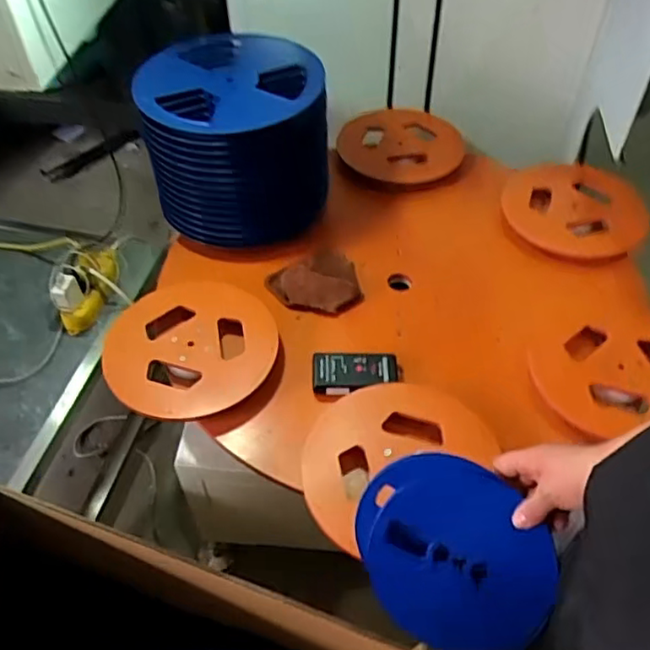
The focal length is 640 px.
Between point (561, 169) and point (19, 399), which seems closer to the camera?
point (19, 399)

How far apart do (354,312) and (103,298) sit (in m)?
0.438

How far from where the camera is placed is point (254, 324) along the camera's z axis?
1.025 metres

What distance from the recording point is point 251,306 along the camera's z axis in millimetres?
1040

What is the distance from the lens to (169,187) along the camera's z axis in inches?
41.07

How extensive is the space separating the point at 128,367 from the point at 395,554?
50.6 centimetres

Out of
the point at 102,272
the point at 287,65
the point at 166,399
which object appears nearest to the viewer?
the point at 166,399

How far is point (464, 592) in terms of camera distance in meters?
0.602

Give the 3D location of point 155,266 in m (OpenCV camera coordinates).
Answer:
(-0.336, -0.116, 1.264)

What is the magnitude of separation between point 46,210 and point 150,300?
1021mm

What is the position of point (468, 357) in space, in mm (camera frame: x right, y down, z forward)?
(230, 52, 1018)

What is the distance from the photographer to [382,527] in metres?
0.626

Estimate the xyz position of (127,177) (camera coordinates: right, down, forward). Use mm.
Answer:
(-617, -461, 1994)

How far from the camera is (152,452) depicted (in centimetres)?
135.7

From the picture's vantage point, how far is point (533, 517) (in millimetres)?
572

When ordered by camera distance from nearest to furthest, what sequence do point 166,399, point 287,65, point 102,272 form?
point 166,399 → point 287,65 → point 102,272

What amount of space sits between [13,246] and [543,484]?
104.2cm

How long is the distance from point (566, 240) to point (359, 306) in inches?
15.67

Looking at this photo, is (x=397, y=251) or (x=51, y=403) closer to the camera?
(x=51, y=403)

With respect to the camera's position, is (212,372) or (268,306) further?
(268,306)

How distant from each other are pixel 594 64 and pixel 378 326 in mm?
771

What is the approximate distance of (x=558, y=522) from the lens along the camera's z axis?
1.940ft

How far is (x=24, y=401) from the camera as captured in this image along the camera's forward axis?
0.999 metres
